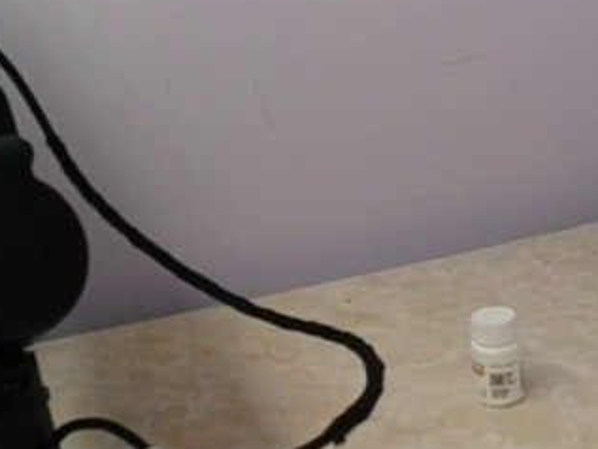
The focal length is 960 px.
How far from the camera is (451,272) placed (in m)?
0.86

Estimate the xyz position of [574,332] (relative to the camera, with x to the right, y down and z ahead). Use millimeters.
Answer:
(206, 83, 703)

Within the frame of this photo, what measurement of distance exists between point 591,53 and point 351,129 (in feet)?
0.90

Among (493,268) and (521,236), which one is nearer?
(493,268)

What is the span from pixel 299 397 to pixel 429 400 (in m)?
0.09

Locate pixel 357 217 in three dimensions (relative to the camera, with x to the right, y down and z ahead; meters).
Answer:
(0.056, -0.006, 0.923)

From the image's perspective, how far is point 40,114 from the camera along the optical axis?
0.44 metres

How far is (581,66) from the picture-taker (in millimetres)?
957

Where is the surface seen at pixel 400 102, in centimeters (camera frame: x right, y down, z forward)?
(9.7, -11.6, 90.6)

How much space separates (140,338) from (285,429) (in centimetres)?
21.5

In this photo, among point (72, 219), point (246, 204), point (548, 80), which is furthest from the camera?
point (548, 80)

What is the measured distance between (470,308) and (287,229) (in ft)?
0.69

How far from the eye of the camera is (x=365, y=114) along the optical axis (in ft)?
2.95

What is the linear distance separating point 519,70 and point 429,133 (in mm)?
115

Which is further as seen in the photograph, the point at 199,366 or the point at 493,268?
the point at 493,268

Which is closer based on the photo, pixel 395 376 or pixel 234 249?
pixel 395 376

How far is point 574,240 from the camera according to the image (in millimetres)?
902

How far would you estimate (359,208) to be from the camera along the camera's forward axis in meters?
0.92

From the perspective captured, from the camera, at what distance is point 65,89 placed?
2.668 feet

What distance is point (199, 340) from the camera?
77.7 cm

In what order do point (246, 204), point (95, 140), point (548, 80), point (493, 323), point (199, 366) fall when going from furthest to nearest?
point (548, 80), point (246, 204), point (95, 140), point (199, 366), point (493, 323)

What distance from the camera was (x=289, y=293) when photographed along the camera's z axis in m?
0.86

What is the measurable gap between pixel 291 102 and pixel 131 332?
0.25 m
